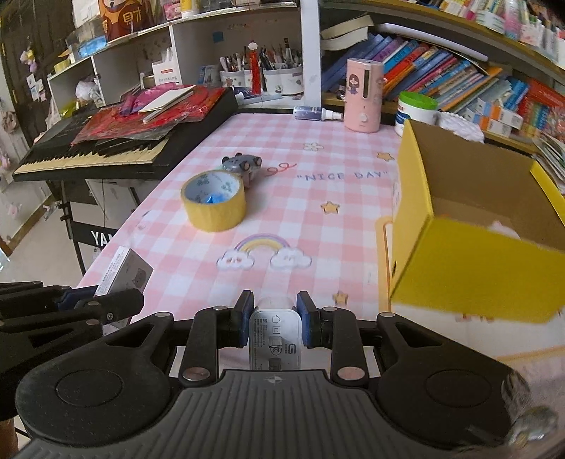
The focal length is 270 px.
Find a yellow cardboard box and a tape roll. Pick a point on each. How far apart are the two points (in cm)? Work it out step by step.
Yellow cardboard box: at (456, 187), depth ≈ 33.4 cm
Tape roll: at (216, 209), depth ≈ 31.4 cm
Difference in the image plane ≈ 35.5 cm
Depth difference = 33.4 - 31.4 = 2.0 cm
Total distance = √(difference in the image plane² + depth difference²) = √(35.5² + 2.0²) = 35.6 cm
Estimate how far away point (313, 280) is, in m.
0.274
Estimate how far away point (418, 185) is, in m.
0.210
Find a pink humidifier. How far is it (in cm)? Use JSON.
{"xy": [363, 83], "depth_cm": 45.3}
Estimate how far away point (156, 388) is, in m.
0.048
